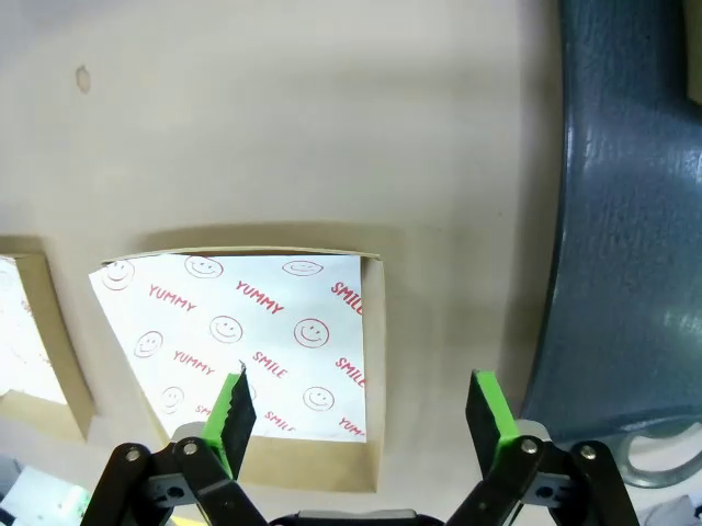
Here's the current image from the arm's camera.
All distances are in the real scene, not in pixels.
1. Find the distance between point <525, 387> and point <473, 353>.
4.2 centimetres
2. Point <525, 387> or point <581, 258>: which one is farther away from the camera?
Point <525, 387>
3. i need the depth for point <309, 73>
15.1 centimetres
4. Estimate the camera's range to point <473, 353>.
19.6 centimetres
